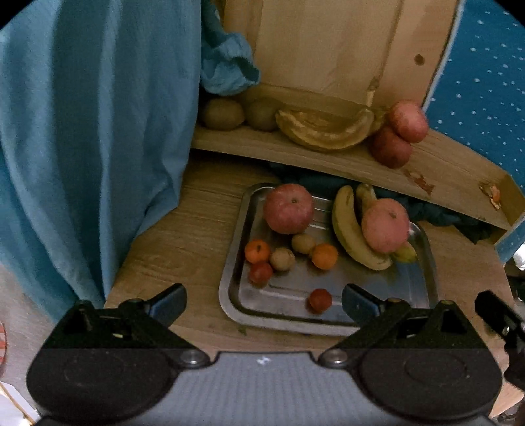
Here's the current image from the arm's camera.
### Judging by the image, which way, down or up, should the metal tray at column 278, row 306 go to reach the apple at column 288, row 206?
up

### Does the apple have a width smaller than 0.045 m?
no

